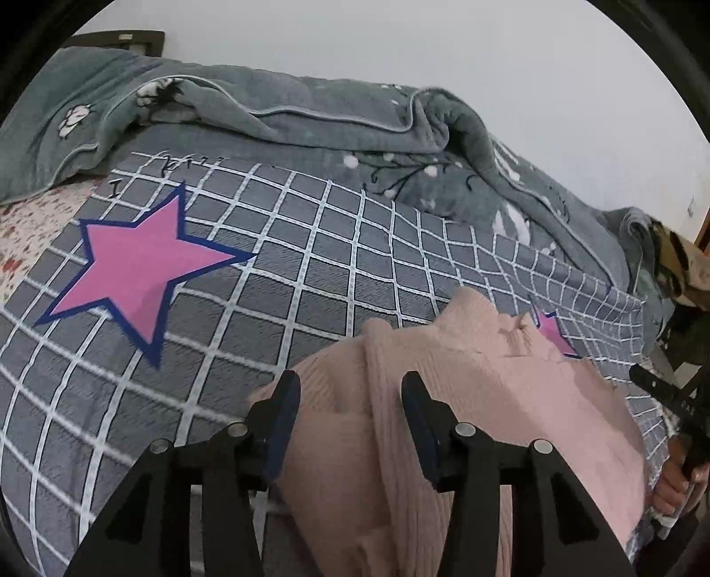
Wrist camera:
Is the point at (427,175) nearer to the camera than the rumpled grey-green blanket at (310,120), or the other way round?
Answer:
The rumpled grey-green blanket at (310,120).
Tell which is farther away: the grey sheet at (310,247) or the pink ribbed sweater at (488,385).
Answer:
The grey sheet.
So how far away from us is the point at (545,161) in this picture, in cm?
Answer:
57.0cm.
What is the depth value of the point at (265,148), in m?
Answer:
0.285m.
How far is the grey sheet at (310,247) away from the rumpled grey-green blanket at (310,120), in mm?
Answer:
192mm.
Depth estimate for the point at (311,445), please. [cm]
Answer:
10.4cm.
